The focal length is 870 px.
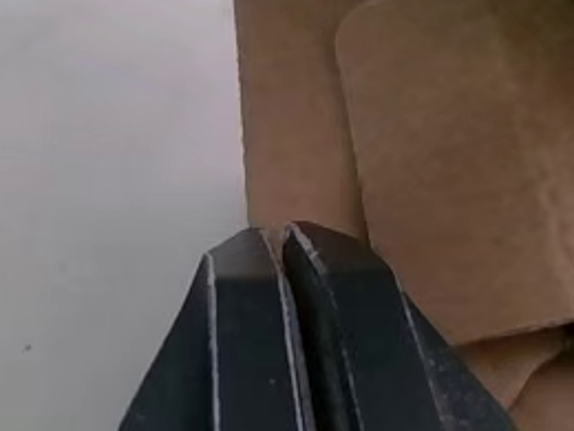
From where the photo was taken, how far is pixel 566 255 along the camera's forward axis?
9.5 centimetres

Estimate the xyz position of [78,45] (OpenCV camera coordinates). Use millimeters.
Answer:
(-54, -44, 222)

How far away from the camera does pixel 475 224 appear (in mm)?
100

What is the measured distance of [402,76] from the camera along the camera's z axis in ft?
0.376

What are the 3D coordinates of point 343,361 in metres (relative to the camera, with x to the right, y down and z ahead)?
(0.004, 0.012, 0.071)

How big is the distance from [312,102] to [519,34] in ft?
0.093

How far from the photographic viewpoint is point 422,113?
110mm

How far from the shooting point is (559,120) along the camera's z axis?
0.343 ft

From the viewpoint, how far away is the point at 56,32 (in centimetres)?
22.6

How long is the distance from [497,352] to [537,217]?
16 millimetres

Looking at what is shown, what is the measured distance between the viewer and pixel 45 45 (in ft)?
0.736

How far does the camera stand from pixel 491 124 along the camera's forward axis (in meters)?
0.106

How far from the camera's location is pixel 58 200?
0.637 ft

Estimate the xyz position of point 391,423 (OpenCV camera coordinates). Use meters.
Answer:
(0.008, 0.015, 0.066)
